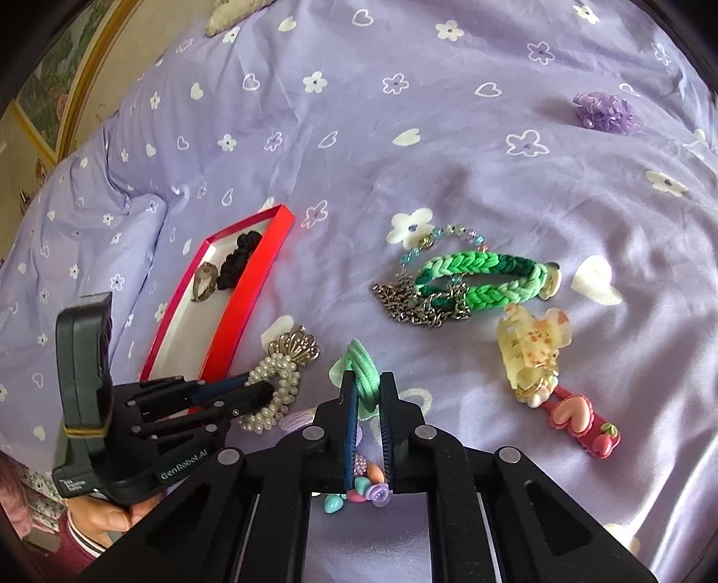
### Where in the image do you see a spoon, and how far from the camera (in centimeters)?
Not found

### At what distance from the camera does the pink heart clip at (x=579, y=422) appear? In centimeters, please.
9

